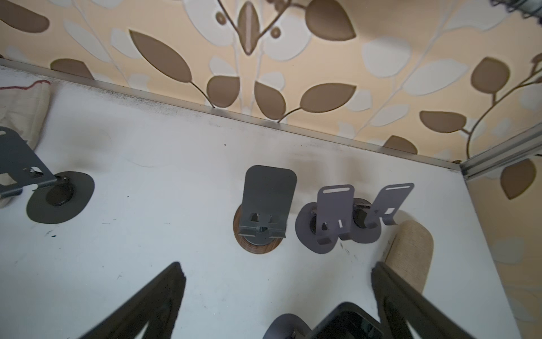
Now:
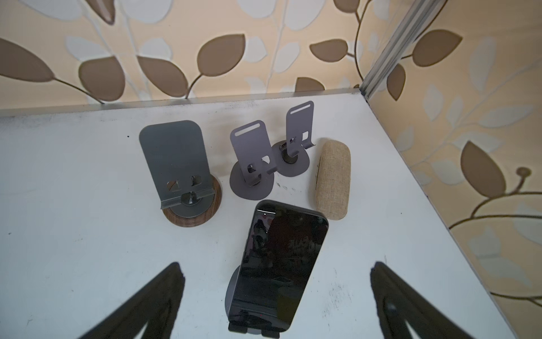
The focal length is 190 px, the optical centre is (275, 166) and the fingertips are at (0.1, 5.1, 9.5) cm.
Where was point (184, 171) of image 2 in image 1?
[268, 209]
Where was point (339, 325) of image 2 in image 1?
out of view
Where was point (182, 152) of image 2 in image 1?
[274, 194]
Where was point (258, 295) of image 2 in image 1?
out of view
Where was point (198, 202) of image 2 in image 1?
[266, 234]
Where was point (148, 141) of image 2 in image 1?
[252, 178]
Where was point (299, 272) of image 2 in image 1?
out of view
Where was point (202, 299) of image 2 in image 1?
[241, 331]
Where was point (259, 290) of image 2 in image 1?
out of view
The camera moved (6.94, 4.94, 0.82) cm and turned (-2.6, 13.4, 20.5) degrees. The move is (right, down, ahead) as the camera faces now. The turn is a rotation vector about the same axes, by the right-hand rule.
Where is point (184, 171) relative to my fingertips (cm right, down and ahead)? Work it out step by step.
Same point in image 1: (268, 209)
Lens distortion: small
Corrected for the turn = (268, 209) rotated by (2.6, -13.4, -20.5) degrees = (238, 209)
Parallax in x = 238 - 184 = 54 px
Pixels from centre = 238 - 275 = -37 px
Depth = (focal length * move right - pixels from centre * move ahead) / parallax = (190 * 6.94 - (-37) * 0.82) / 54 = (1318.6 - (-30.34)) / 54 = 1348.94 / 54 = 25.0 cm
Right of the camera = (x - centre x) * depth / focal length = (184 - 275) * 25.0 / 190 = -12.0 cm
Down from the camera = (y - centre y) * depth / focal length = (171 - 166) * 25.0 / 190 = 0.7 cm
Offset = (right, down, depth) - fingertips = (-12.0, 0.7, 25.0) - (0.1, 5.1, 9.5) = (-12.1, -4.4, 15.5) cm
Would closing now pinch that exact spot? no
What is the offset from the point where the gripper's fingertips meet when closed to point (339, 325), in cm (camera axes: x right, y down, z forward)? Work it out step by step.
Same point in image 1: out of view, so can't triangulate
Depth: about 28.1 cm
Right of the camera: about 9.5 cm
Down from the camera: about 21.9 cm
Offset = (right, down, depth) - fingertips = (9.5, 21.9, 28.1) - (0.1, 5.1, 9.5) = (9.4, 16.8, 18.6) cm
Would closing now pinch that exact spot? no
